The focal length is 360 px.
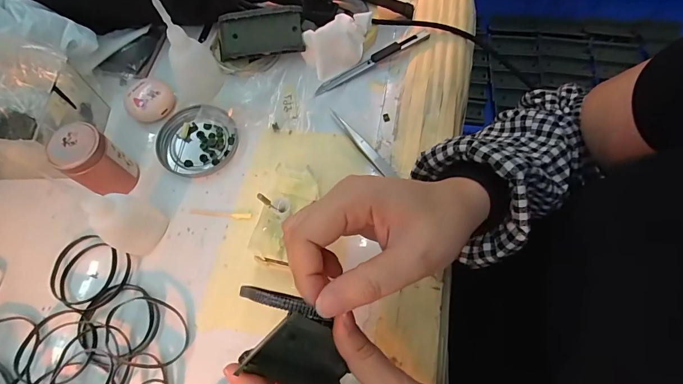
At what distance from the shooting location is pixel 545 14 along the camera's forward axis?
77.5cm

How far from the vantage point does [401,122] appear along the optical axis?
362 mm

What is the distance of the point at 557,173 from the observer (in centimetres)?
28.4

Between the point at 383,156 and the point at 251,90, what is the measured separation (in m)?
0.158

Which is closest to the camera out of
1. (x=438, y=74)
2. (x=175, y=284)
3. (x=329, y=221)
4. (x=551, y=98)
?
(x=329, y=221)

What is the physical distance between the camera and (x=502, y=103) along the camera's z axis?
0.705m

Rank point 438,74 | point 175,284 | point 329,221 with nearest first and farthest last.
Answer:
1. point 329,221
2. point 175,284
3. point 438,74

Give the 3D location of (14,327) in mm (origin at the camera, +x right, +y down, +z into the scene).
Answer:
(-275, 114, 293)

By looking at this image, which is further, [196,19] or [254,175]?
[196,19]

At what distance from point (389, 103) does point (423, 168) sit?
0.118m

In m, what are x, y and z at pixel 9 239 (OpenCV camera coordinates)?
(-0.310, 0.044, 0.326)

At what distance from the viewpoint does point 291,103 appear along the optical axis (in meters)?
0.370

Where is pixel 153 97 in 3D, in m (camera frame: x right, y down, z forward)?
(-0.190, -0.096, 0.358)

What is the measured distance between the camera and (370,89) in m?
0.383

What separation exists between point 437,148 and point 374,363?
0.502 ft

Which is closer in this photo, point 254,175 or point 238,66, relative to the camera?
point 254,175

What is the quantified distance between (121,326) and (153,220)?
3.53 inches

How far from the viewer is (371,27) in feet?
1.276

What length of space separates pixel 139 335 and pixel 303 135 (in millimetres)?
226

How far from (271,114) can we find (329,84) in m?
0.074

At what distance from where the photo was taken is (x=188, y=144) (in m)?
0.360

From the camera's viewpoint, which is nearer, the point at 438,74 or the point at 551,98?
the point at 551,98

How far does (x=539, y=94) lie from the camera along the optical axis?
1.154 ft
